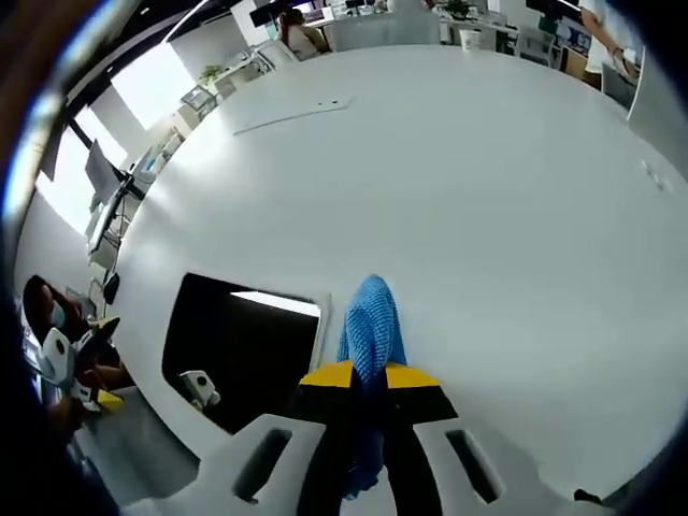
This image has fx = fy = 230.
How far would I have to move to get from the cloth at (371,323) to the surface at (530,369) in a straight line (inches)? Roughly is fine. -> 6 inches
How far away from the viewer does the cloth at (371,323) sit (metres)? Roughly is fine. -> 0.10 metres
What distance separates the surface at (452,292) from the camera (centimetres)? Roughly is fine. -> 17 centimetres
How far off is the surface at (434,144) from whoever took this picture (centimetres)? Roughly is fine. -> 25 centimetres
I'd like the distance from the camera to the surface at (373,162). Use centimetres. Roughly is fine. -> 25 centimetres
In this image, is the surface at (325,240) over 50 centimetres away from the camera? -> no
